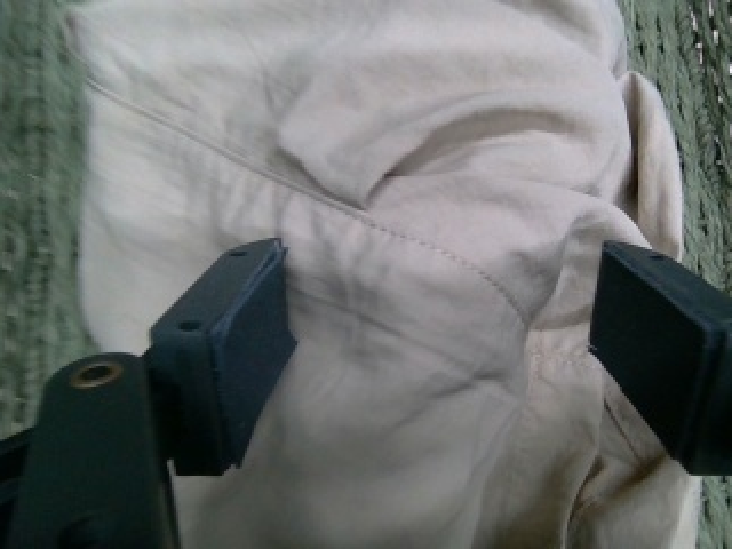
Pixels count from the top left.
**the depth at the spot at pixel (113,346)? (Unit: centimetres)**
12.0 centimetres

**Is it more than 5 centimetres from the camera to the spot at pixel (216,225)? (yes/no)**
yes

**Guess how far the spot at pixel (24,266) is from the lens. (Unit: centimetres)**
16.1 centimetres

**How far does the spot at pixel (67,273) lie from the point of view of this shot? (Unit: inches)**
6.7 inches

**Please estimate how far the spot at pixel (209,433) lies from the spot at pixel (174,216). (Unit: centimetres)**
5.5 centimetres

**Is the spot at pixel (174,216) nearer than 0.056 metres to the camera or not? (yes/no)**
no

